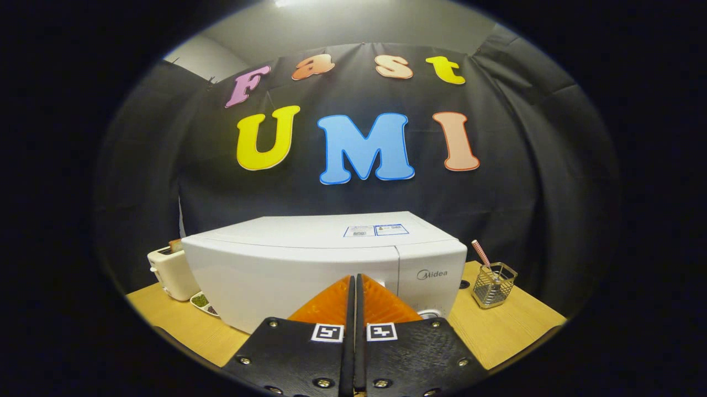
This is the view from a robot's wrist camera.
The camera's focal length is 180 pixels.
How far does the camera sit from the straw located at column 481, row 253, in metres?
0.327m
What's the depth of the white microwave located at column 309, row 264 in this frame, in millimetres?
150mm
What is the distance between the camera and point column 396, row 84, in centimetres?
57.6cm
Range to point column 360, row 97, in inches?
23.0in
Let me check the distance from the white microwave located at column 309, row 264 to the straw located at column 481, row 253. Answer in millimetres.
373mm
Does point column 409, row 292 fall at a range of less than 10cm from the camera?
no
